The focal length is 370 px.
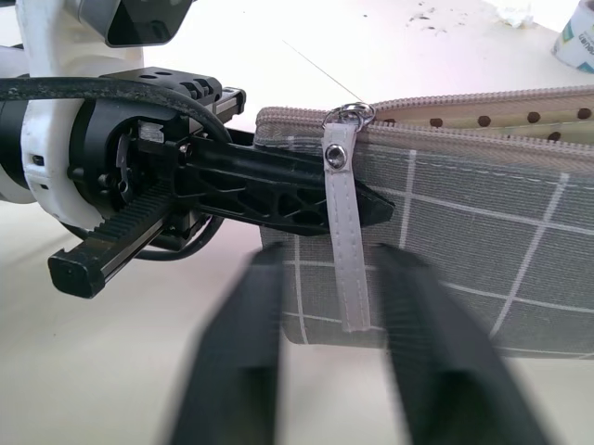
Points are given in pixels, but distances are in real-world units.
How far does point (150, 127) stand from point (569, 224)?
14.1cm

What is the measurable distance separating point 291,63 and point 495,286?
344mm

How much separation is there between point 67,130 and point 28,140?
0.01m

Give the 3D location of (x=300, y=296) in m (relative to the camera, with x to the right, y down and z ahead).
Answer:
(0.003, 0.031, 0.155)

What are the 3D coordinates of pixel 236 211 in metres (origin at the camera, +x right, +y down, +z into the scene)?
(-0.019, -0.003, 0.124)

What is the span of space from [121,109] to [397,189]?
3.73 inches

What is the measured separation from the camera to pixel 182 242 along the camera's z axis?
0.447ft

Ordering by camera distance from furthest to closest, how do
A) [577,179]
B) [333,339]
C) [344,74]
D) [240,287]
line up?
[344,74] → [333,339] → [577,179] → [240,287]

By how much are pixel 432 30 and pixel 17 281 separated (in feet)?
1.73

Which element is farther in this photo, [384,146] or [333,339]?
[333,339]

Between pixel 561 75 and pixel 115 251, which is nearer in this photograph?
pixel 115 251

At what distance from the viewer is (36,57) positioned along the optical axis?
116mm

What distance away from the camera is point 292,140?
126 mm

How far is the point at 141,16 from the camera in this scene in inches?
4.91

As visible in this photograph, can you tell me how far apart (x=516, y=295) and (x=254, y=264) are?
0.346ft

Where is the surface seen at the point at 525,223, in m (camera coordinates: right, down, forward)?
(0.078, 0.001, 0.122)

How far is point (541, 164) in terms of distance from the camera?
11.3cm

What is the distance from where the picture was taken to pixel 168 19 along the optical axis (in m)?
0.14

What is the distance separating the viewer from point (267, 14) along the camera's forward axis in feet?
1.60

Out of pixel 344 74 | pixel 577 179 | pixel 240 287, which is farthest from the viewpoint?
pixel 344 74

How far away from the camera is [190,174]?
0.12m

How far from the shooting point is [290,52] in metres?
0.42

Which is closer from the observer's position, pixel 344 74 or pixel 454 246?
pixel 454 246
